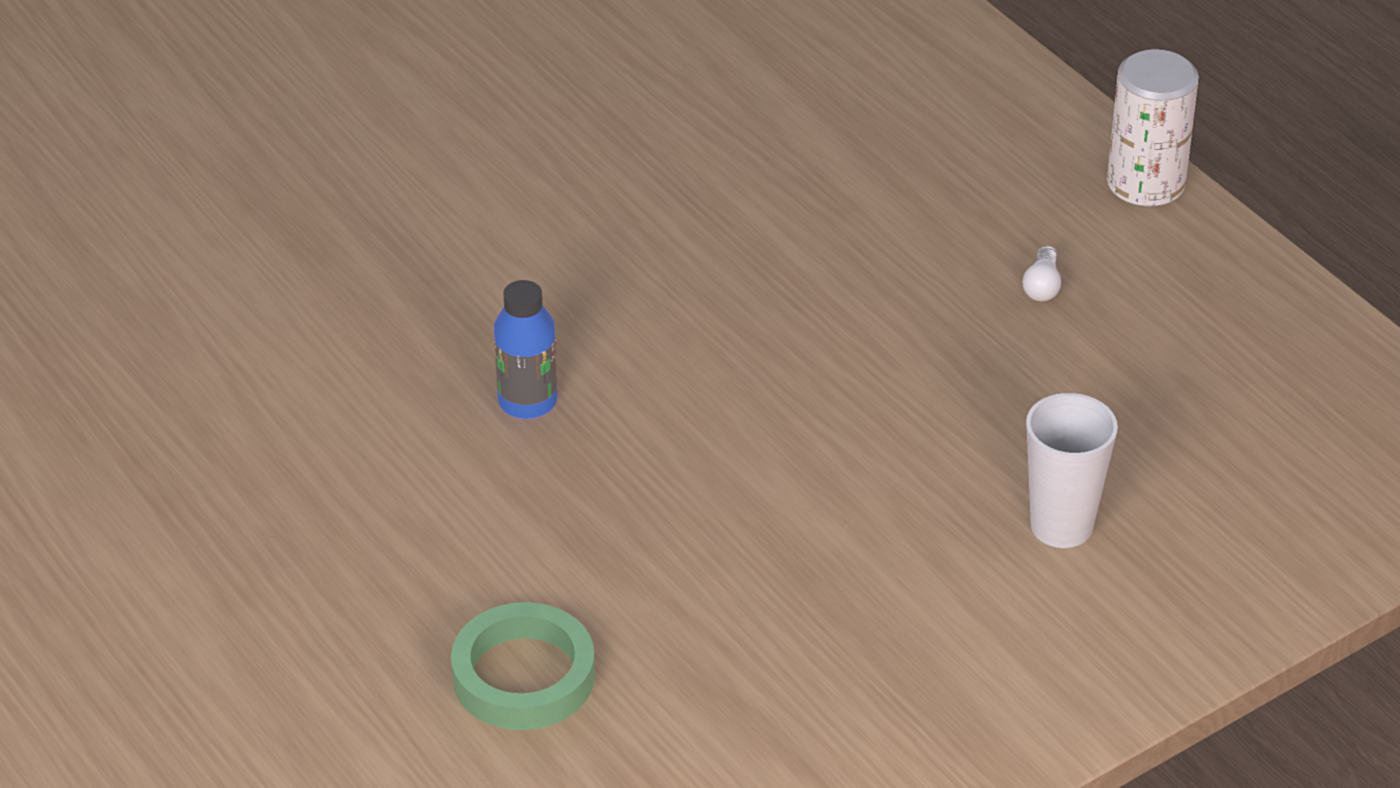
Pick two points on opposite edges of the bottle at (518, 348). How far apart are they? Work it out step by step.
True size: about 4.7 cm
Opposite edges: (495, 350), (555, 347)
Size in the image = sqrt((555 - 495)^2 + (350 - 347)^2) = 60 px
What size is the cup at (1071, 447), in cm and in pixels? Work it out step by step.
True size: about 11.8 cm
Opposite edges: (1071, 393), (1071, 546)
Size in the image = 546 - 393 = 153 px
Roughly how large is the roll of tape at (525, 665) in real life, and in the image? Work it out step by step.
True size: about 10.3 cm
Opposite edges: (452, 670), (593, 662)
Size in the image = sqrt((593 - 452)^2 + (670 - 662)^2) = 141 px
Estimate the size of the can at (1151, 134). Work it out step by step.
True size: about 13.3 cm
Opposite edges: (1144, 206), (1160, 50)
Size in the image = sqrt((1160 - 1144)^2 + (206 - 50)^2) = 157 px
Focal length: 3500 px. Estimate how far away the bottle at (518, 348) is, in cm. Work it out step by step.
Depth = focal length * true size / size in the image = 3500 * 4.7 / 60 = 274.2 cm
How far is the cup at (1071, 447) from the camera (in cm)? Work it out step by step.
Depth = focal length * true size / size in the image = 3500 * 11.8 / 153 = 269.9 cm
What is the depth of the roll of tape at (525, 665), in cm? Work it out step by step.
Depth = focal length * true size / size in the image = 3500 * 10.3 / 141 = 255.7 cm
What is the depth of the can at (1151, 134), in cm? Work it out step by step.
Depth = focal length * true size / size in the image = 3500 * 13.3 / 157 = 296.5 cm
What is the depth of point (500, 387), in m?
2.751
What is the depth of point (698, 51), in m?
3.103
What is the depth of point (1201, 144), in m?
4.194
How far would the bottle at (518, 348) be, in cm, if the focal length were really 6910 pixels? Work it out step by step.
Depth = focal length * true size / size in the image = 6910 * 4.7 / 60 = 541.3 cm
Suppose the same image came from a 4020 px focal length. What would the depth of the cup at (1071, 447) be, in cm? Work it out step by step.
Depth = focal length * true size / size in the image = 4020 * 11.8 / 153 = 310.0 cm
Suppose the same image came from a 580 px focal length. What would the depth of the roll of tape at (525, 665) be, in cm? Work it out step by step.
Depth = focal length * true size / size in the image = 580 * 10.3 / 141 = 42.4 cm
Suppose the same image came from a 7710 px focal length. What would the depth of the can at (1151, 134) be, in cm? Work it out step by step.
Depth = focal length * true size / size in the image = 7710 * 13.3 / 157 = 653.1 cm
